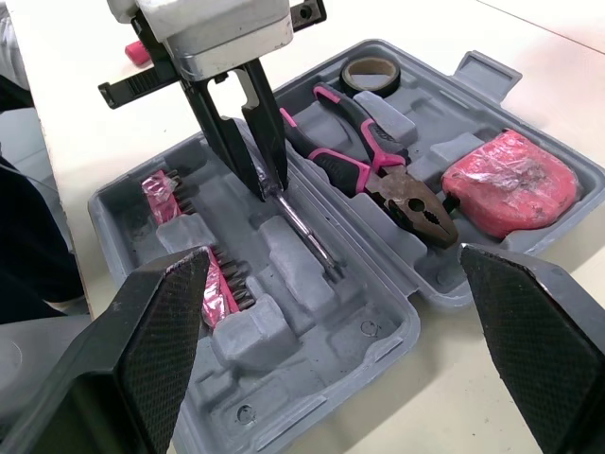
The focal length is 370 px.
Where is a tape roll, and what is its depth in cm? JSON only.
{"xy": [374, 75], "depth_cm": 27.5}
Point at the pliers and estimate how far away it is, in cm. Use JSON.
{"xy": [406, 199], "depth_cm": 20.2}
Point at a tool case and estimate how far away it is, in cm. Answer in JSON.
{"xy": [282, 361], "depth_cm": 17.5}
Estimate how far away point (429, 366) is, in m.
0.17
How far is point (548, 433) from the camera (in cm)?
6.7
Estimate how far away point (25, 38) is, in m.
0.44
